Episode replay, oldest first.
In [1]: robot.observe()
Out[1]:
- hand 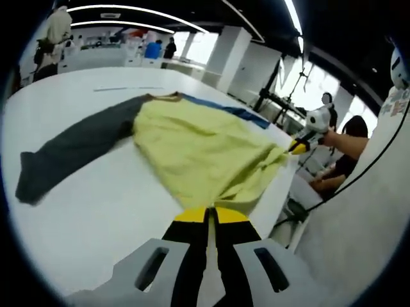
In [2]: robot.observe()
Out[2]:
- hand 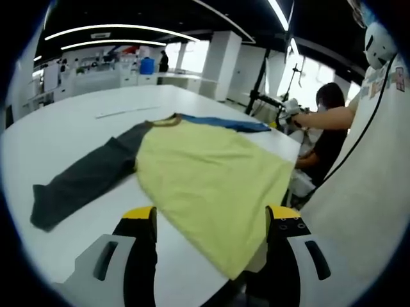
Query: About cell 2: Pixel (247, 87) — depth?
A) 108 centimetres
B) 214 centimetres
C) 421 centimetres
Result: C) 421 centimetres
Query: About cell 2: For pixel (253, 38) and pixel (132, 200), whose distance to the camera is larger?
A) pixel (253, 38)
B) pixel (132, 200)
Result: A) pixel (253, 38)
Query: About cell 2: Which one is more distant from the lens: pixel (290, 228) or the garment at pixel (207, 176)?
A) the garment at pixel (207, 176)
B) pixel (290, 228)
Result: A) the garment at pixel (207, 176)
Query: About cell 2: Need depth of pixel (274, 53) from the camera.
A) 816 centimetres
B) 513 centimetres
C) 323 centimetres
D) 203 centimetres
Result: C) 323 centimetres
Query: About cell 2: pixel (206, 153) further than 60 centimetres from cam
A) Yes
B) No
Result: B) No
